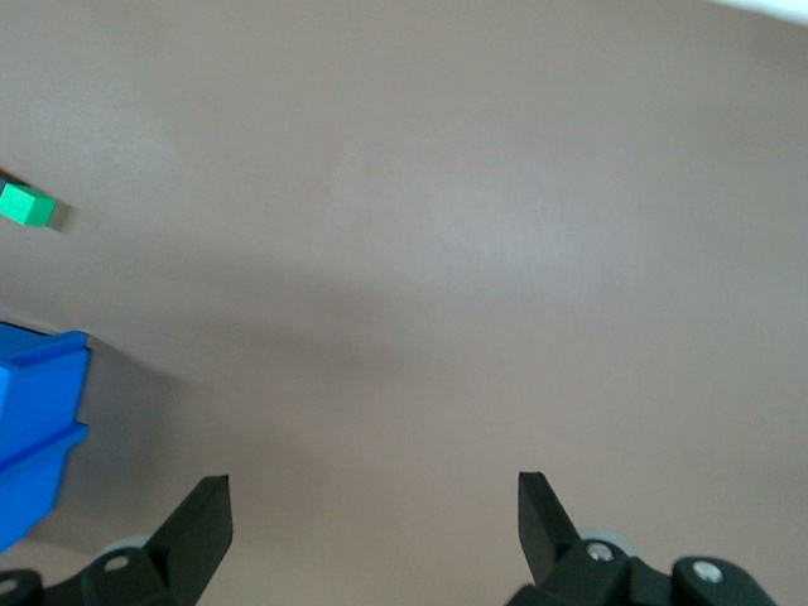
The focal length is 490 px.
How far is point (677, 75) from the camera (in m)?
0.534
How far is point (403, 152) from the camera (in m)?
0.557
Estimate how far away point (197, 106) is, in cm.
56.1
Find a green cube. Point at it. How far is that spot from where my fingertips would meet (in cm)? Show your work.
Where the fingertips would meet: pixel (375, 482), depth: about 16.4 cm
Green cube: pixel (23, 202), depth: about 54.4 cm
Ahead = object depth - fingertip depth = 54.4 - 16.4 = 38.0 cm
Right of the fingertips: about -42.1 cm
Down from the fingertips: about -17.5 cm
Distance = sqrt(ahead^2 + right^2 + down^2) = sqrt(38.0^2 + (-42.1)^2 + (-17.5)^2) = 59.4 cm
